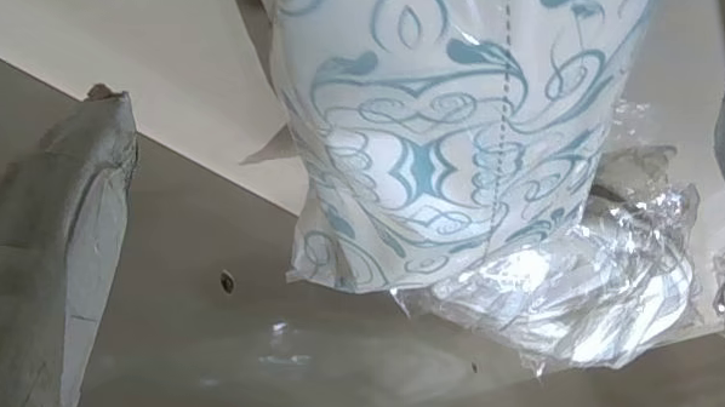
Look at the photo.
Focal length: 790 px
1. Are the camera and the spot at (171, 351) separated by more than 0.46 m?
no
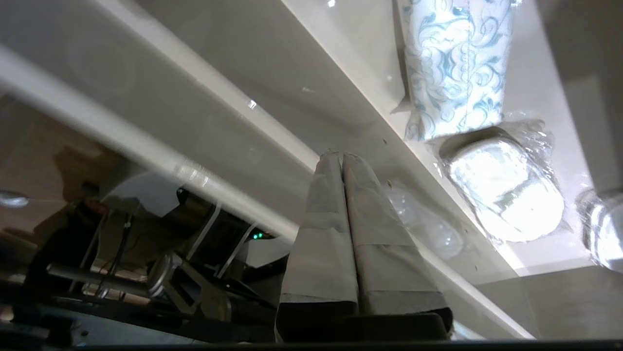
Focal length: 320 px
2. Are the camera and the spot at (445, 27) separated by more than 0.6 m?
no
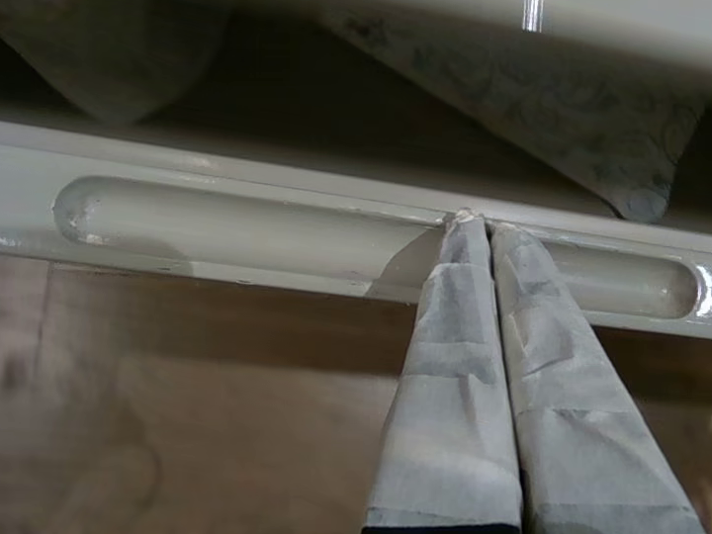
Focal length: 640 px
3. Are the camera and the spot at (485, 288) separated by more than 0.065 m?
yes
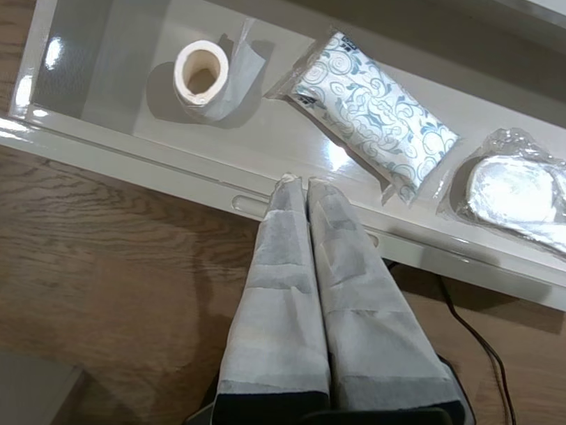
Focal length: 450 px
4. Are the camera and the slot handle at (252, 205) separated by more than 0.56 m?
no
